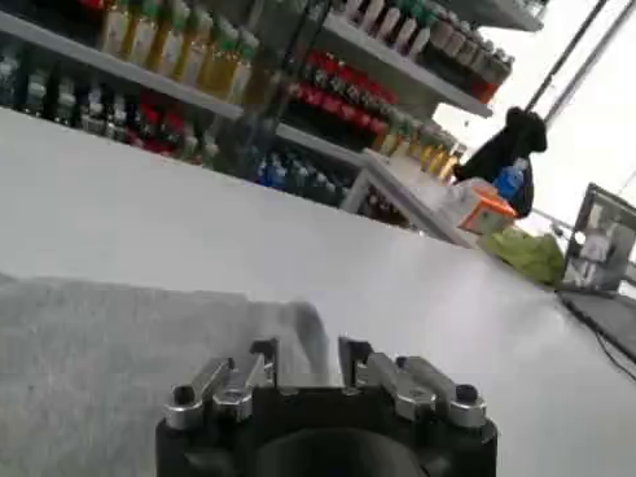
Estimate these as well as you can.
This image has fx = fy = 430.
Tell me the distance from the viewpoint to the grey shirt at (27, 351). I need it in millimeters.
230 mm
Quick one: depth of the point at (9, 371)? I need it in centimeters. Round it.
21 cm
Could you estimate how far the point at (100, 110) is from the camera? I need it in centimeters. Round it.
117 cm
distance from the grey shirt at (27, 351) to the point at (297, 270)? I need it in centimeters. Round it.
28 cm
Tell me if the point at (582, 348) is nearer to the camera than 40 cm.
no
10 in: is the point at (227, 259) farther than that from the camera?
yes
